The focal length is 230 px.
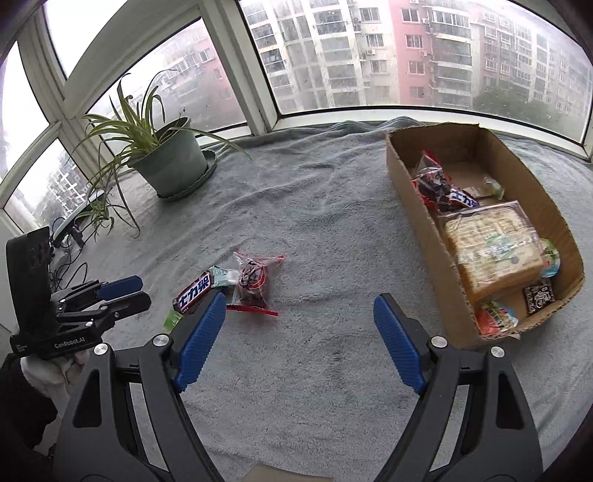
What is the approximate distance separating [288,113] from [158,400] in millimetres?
501

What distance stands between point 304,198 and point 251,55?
299 mm

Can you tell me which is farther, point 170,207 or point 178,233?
point 170,207

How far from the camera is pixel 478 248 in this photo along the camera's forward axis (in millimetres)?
155

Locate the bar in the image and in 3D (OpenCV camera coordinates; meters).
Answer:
[195,293], at (-0.116, 0.066, 0.234)

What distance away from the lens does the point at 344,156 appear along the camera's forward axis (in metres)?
0.336

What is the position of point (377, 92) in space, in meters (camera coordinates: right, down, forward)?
(0.153, -0.272, 0.357)

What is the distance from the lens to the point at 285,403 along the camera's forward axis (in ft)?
0.523

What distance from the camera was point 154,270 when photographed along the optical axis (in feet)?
0.985

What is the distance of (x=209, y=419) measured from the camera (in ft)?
0.518

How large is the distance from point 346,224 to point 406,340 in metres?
0.196

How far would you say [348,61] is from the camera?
321 mm

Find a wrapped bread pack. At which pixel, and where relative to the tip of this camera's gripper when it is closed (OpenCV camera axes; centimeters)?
(493, 245), offset (17.5, -2.7, 2.1)

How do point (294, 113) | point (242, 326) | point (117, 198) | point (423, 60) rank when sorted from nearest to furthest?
point (242, 326)
point (423, 60)
point (294, 113)
point (117, 198)

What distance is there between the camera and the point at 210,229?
318 millimetres

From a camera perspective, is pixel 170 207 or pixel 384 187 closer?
pixel 384 187

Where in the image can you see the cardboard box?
(397, 178)

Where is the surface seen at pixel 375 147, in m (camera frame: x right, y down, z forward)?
(0.126, -0.141, 0.337)

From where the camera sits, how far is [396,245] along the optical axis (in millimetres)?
228

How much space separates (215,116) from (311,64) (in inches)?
10.25
